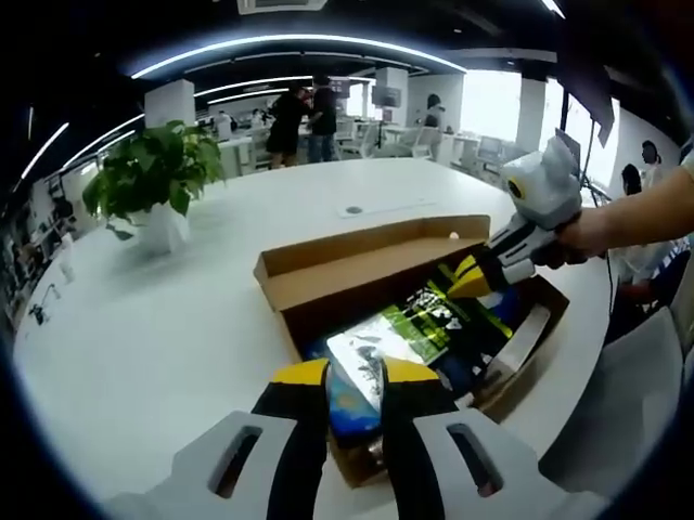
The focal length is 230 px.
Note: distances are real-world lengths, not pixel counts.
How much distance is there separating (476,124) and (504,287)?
5688 millimetres

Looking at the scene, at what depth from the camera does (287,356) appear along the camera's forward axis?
241mm

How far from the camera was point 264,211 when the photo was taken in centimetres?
56.6

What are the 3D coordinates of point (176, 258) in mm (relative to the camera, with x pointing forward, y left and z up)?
(391, 394, 0)

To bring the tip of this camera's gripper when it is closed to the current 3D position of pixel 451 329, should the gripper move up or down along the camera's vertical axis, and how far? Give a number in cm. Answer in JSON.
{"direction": "down", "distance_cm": 2.1}

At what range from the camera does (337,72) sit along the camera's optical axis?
15.937 ft

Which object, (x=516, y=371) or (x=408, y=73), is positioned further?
(x=408, y=73)

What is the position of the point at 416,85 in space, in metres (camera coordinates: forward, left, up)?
(5.020, -1.764, 4.976)

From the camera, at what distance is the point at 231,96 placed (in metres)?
4.398

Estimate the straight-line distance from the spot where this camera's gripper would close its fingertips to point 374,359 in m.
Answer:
0.089

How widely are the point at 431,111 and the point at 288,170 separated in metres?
2.839

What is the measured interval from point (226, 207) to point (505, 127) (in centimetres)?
536.4

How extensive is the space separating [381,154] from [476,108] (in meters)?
3.179

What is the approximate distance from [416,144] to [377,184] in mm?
2542

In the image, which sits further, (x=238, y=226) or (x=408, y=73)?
(x=408, y=73)

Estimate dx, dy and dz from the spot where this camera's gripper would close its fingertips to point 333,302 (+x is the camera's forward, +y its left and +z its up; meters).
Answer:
(0.085, 0.018, 0.009)

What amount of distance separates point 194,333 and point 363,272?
0.823 feet

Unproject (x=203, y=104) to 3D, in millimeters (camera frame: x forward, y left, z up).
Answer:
(4089, 4104, 4150)

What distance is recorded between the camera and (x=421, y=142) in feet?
9.199

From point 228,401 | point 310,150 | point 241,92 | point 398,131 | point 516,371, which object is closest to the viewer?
point 516,371

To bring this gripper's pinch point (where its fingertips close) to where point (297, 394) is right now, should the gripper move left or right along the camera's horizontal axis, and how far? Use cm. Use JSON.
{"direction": "left", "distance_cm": 1.9}

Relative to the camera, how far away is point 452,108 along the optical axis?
4.479m

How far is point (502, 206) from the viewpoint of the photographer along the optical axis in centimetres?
64.9

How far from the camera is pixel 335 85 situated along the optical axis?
8.795 ft

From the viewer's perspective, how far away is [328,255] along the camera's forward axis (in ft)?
1.165

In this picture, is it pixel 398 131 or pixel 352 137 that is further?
pixel 352 137

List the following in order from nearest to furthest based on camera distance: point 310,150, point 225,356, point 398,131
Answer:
point 225,356 → point 310,150 → point 398,131
